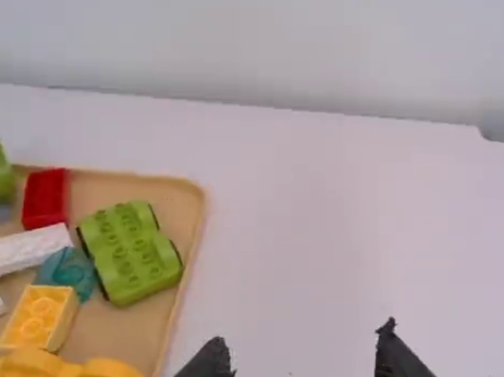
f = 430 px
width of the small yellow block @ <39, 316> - 4.0 cm
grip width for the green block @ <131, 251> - 5.6 cm
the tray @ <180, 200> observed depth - 41.2 cm
